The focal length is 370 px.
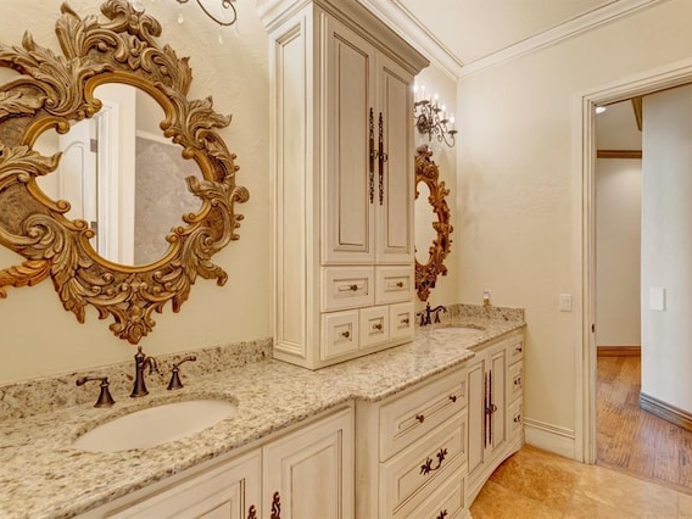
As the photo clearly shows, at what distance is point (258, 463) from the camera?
1053mm

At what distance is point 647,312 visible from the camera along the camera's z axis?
10.4 feet

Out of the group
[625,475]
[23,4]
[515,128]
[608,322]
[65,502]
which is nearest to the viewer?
[65,502]

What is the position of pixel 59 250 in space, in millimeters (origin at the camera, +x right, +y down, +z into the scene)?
(-877, -28, 1166)

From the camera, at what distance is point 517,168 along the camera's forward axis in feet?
8.89

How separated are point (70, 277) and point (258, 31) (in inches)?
51.1

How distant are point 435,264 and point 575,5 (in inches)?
72.7

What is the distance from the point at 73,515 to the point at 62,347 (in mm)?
642

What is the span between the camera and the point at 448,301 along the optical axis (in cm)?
291

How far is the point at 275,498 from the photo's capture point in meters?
1.09

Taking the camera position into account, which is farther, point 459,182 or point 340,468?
point 459,182

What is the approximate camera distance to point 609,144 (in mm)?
4825

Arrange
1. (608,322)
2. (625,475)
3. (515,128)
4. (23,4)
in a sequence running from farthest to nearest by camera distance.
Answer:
(608,322)
(515,128)
(625,475)
(23,4)

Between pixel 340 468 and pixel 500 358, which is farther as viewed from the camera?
pixel 500 358

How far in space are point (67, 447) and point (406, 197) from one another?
5.48ft

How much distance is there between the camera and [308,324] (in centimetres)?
156

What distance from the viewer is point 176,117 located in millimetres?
1427

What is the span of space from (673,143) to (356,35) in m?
2.90

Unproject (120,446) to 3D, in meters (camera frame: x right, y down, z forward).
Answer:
(-0.68, 0.56, 1.14)

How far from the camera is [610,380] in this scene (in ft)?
12.9

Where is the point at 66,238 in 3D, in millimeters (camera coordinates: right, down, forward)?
(-866, -66, 1181)

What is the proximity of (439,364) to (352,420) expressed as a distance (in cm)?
47

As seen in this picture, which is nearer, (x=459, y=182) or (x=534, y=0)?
(x=534, y=0)
